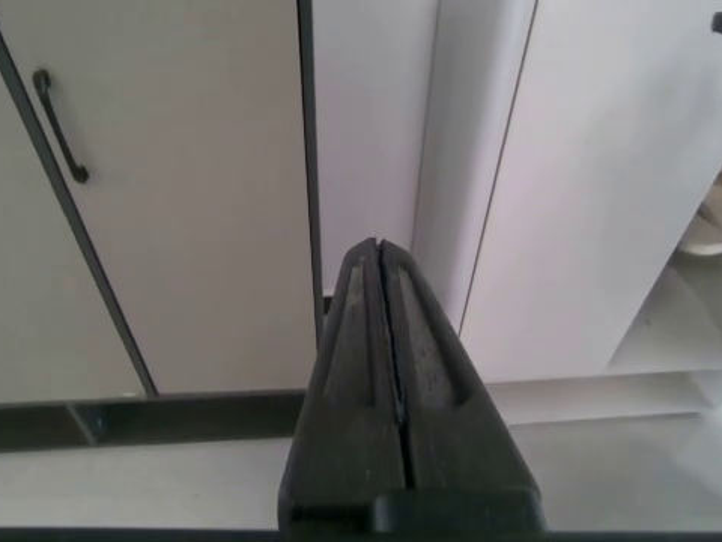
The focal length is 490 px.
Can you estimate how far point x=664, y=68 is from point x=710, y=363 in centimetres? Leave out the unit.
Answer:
47.1
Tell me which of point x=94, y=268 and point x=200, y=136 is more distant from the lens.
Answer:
point x=94, y=268
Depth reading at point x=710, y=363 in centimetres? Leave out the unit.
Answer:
69.0
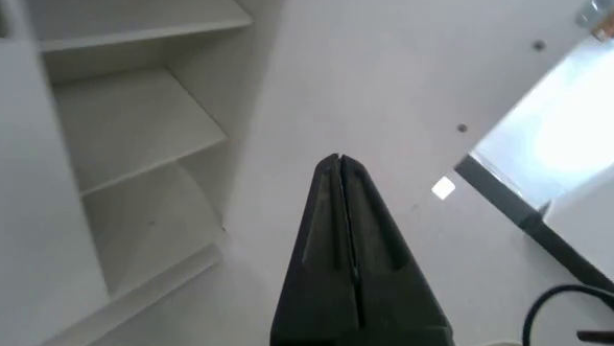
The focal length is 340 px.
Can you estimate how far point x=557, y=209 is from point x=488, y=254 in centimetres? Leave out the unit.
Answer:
28.8
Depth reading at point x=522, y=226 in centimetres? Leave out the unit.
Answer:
119.7
